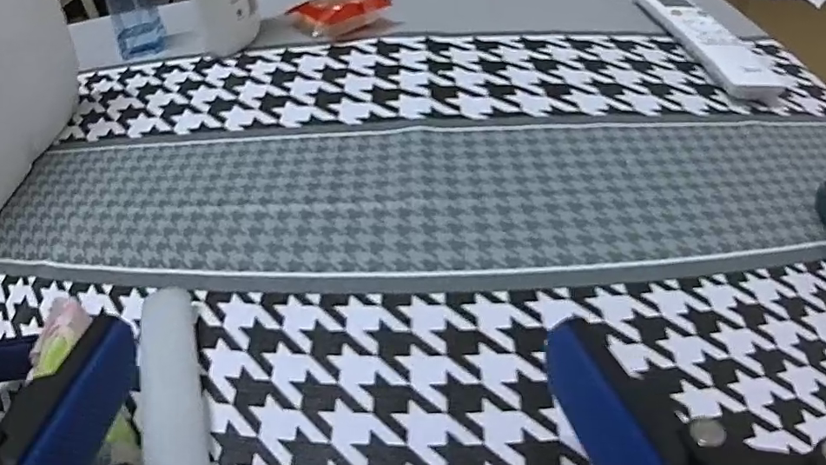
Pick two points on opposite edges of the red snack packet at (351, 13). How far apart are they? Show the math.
Actual span: about 7.8 cm
Opposite edges: (297, 24), (391, 5)
Apparent span = sqrt((391 - 297)^2 + (24 - 5)^2) = 96 px
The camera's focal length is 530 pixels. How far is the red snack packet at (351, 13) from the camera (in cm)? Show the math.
Distance from the camera = focal length * actual span / apparent span = 530 * 7.8 / 96 = 43.1 cm
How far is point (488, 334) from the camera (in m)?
0.18
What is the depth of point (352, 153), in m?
0.28
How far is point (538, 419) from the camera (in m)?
0.15
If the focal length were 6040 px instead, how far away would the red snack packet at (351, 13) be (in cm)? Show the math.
Distance from the camera = focal length * actual span / apparent span = 6040 * 7.8 / 96 = 490.8 cm
